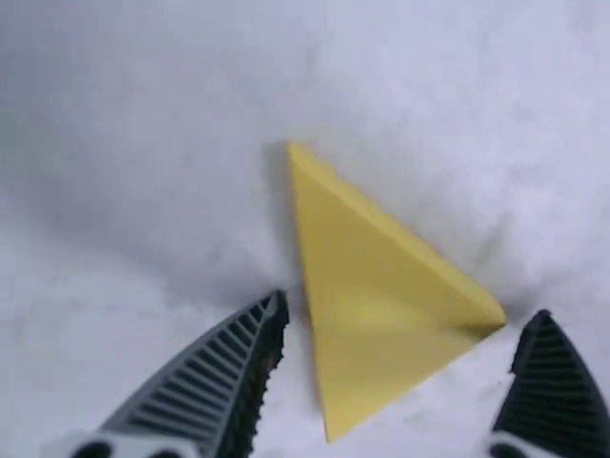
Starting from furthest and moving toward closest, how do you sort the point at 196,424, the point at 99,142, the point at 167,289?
1. the point at 167,289
2. the point at 99,142
3. the point at 196,424

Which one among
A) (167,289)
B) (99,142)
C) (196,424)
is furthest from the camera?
(167,289)

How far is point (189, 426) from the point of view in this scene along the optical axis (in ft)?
0.27

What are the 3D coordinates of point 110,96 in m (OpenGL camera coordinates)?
(-0.043, 0.029, -0.095)

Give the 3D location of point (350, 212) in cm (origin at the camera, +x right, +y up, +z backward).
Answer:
(1.1, 0.4, -10.2)

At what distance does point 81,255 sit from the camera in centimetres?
12.1

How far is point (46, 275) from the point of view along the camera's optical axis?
0.13 meters

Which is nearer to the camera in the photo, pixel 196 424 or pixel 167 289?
pixel 196 424

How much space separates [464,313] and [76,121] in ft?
0.35

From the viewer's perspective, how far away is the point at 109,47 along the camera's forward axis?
9.0cm

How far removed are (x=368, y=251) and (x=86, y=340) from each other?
0.319 feet

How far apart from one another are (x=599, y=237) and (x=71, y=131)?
5.03 inches

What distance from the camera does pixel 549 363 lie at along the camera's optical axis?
96 mm

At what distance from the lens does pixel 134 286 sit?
125mm

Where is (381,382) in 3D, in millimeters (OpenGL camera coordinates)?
(24, -47, -132)

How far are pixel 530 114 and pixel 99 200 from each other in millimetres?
103

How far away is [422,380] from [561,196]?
0.215 ft

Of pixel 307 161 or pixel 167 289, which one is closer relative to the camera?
pixel 307 161

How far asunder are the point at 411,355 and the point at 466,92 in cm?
7.4

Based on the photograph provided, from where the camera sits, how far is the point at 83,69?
9.3cm

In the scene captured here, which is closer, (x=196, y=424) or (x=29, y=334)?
(x=196, y=424)

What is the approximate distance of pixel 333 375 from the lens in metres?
0.13

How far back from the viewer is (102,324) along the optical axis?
0.444 feet
